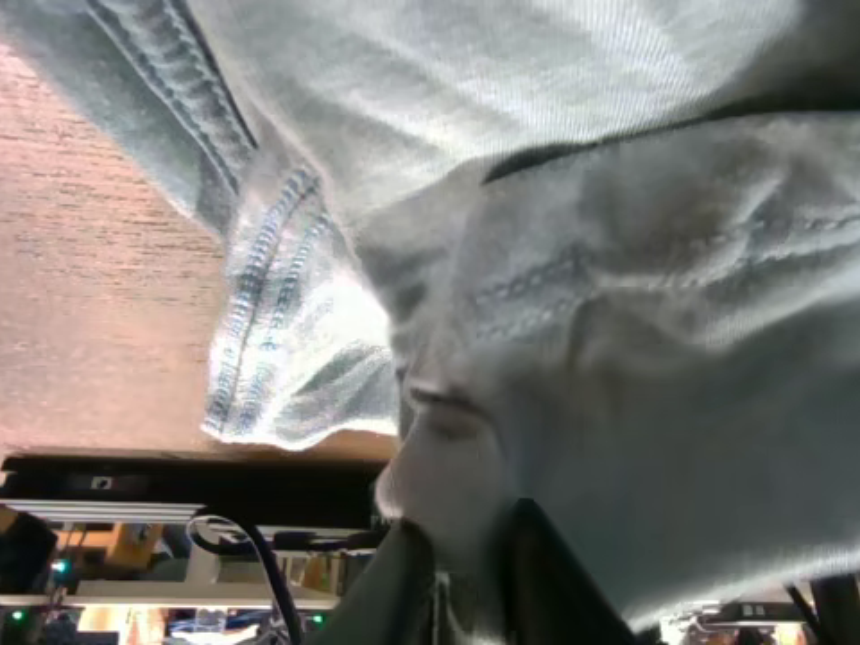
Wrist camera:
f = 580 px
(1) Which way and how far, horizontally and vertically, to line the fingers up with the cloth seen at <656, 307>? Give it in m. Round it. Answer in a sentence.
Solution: Pointing the fingers straight at the cloth seen at <656, 307> calls for a shift of 0.04 m to the right and 0.02 m up.
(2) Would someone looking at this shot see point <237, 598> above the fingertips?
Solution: No.
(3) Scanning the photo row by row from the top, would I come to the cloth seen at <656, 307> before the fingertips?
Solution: Yes.
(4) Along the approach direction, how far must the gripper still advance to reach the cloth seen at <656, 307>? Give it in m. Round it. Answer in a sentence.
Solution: The cloth seen at <656, 307> lies ahead of the gripper tips, along the gripper axis, by 0.04 m.
